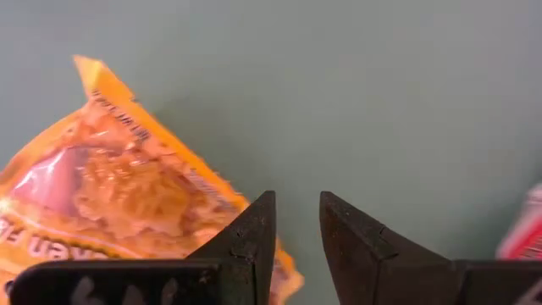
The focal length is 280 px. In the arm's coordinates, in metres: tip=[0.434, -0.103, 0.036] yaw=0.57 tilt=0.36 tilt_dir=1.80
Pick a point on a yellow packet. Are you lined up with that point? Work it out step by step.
Yellow packet: at (112, 194)
Spot straight below the gripper: (283, 189)
Gap right in the image ≈ -0.067 m
Gap up in the image ≈ 0.006 m
Image right, in the arm's axes = (cos(yaw), sin(yaw)) = (cos(0.57), sin(0.57)) = (0.842, 0.540)
Image up, in the arm's axes = (-sin(yaw), cos(yaw)) = (-0.540, 0.842)
Move = gap right * image right + gap up * image up = -0.067 * (0.842, 0.540) + 0.006 * (-0.540, 0.842) = (-0.060, -0.031) m
Target = tip + move = (0.434, -0.103) + (-0.060, -0.031) = (0.374, -0.134) m
Distance to move = sqrt((-0.060)^2 + (-0.031)^2) = 0.068 m
Lined up (within 0.02 m)? 0.068 >= 0.02, so no
